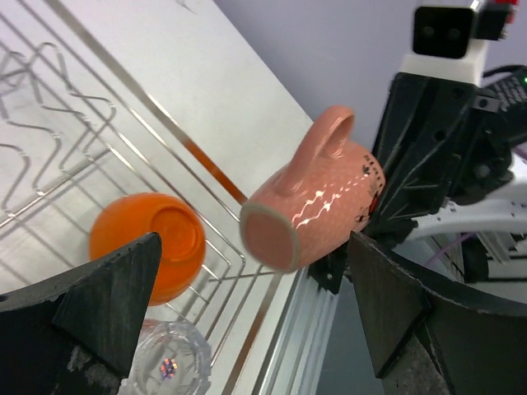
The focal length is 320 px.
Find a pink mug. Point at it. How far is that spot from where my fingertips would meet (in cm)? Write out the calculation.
Where the fingertips would meet: at (250, 253), depth: about 14.8 cm
Pink mug: at (302, 214), depth: about 17.3 cm
Ahead = object depth - fingertip depth = 17.3 - 14.8 = 2.5 cm
Right of the fingertips: about 2.6 cm
Down from the fingertips: about -1.7 cm
Total distance = sqrt(ahead^2 + right^2 + down^2) = sqrt(2.5^2 + 2.6^2 + (-1.7)^2) = 4.0 cm
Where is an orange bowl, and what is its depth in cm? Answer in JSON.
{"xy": [134, 216], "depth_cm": 29.1}
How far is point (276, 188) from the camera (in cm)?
17.8
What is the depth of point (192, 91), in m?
0.500
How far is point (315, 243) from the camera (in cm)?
17.9
